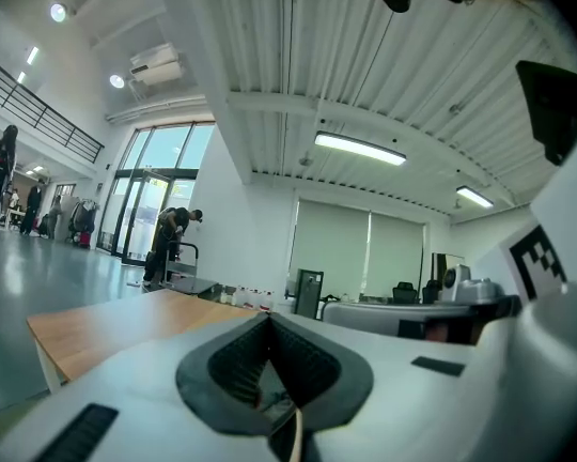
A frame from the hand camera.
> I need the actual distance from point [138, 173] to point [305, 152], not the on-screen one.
~16 feet.
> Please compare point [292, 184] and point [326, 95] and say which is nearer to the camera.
Point [326, 95].
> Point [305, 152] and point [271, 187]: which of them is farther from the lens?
Point [271, 187].
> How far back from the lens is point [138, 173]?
~12 feet.
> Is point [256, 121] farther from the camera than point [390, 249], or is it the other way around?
Point [390, 249].
